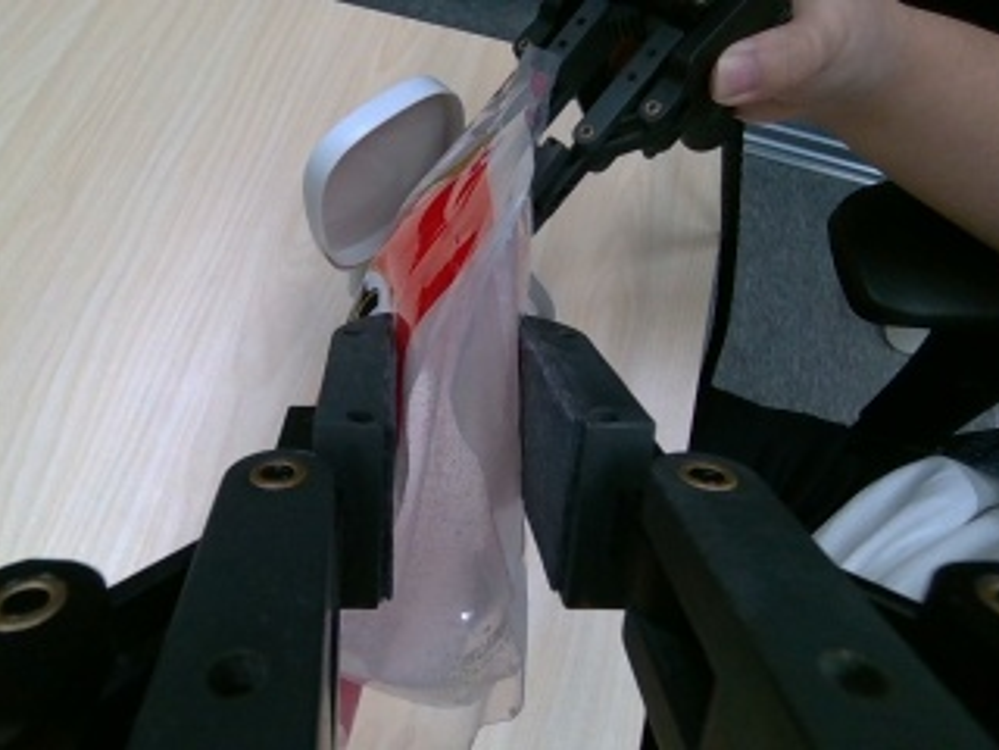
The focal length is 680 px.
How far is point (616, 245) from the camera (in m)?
0.43
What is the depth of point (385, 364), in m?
0.10
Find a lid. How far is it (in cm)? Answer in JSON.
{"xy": [388, 142], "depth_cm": 25.6}
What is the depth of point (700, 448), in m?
0.47
